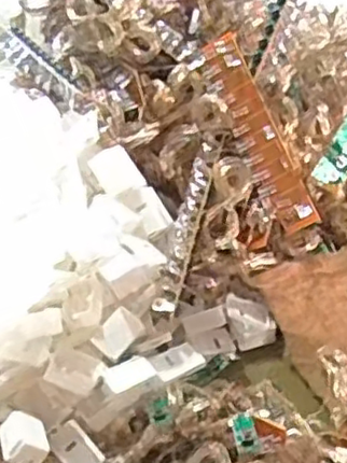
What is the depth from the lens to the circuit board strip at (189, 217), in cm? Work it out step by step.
Edges: (212, 135), (157, 321)
True size parallel to the image plane ≈ 11.0 cm
Size in the image = sqrt((212 - 157)^2 + (321 - 135)^2) = 194 px
Focal length ≈ 710 px
Depth = focal length * true size / size in the image = 710 * 11.0 / 194 = 40.3 cm
